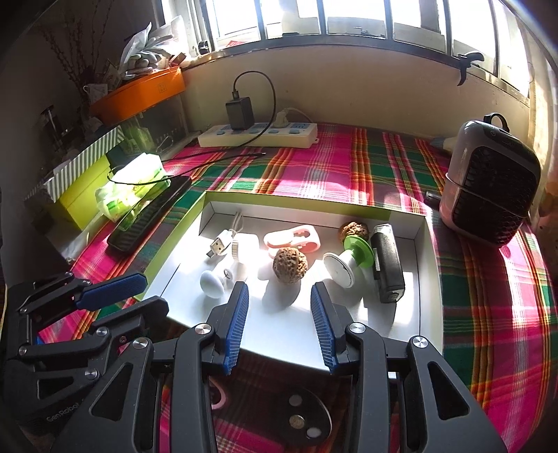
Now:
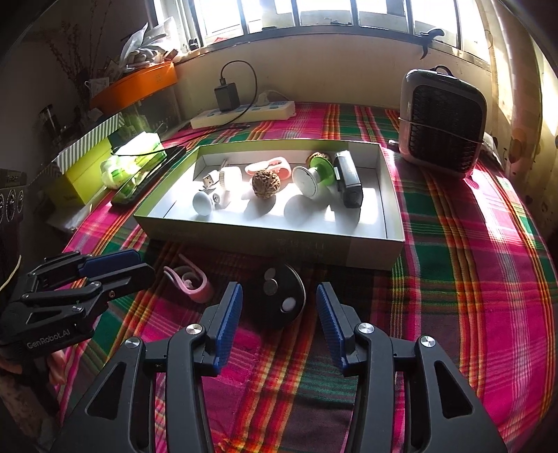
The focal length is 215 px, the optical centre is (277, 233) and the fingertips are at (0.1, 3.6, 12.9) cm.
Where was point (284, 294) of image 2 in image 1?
[309, 424]
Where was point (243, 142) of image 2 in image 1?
[260, 191]
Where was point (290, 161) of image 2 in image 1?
[318, 226]
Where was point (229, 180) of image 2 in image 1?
[243, 251]
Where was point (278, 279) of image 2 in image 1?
[304, 411]
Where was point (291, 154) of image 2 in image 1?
[319, 217]
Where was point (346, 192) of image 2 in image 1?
[386, 290]
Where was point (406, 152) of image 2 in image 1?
[447, 216]
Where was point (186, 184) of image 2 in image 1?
[191, 241]
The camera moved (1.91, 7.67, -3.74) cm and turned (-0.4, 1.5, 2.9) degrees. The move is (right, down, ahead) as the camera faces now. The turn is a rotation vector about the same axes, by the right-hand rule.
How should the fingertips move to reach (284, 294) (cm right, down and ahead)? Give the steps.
In image 1: (309, 424)
Lens distortion: too large to triangulate
Estimated depth ~ 12.8 cm
Right of the camera = (x - centre x) * depth / focal length = (284 - 277) * 12.8 / 215 = 0.4 cm
Down from the camera = (y - centre y) * depth / focal length = (294 - 233) * 12.8 / 215 = 3.6 cm
Offset = (right, down, depth) - fingertips = (0.4, 3.6, 12.8) - (0.1, 3.6, 12.9) = (0.3, 0.0, -0.1) cm
Would the fingertips close on that exact spot? yes
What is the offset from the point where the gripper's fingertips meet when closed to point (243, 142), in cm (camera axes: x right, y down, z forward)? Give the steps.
In image 1: (260, 191)
Lens distortion: too large to triangulate
Estimated depth ~ 25.5 cm
Right of the camera ~ -4.3 cm
Down from the camera ~ -11.7 cm
Offset = (right, down, depth) - fingertips = (-4.3, -11.7, 25.5) - (0.1, 3.6, 12.9) = (-4.4, -15.3, 12.6) cm
Would the fingertips close on that exact spot? no
